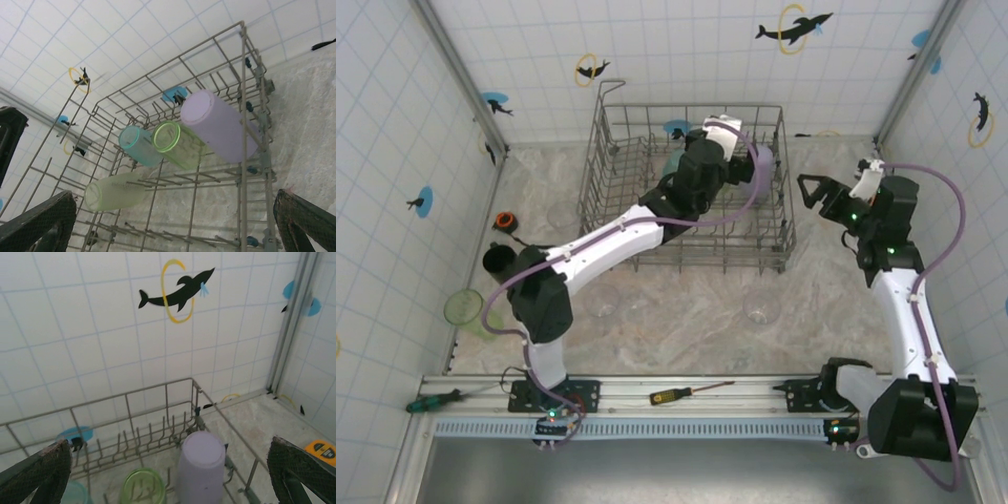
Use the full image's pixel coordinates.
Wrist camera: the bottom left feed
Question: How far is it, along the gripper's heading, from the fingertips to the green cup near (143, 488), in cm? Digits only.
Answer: 12.2

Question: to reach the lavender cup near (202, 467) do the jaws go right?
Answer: Yes.

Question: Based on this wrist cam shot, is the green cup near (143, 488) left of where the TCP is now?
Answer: Yes.

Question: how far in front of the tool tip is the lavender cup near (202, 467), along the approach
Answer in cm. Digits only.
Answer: 11.9

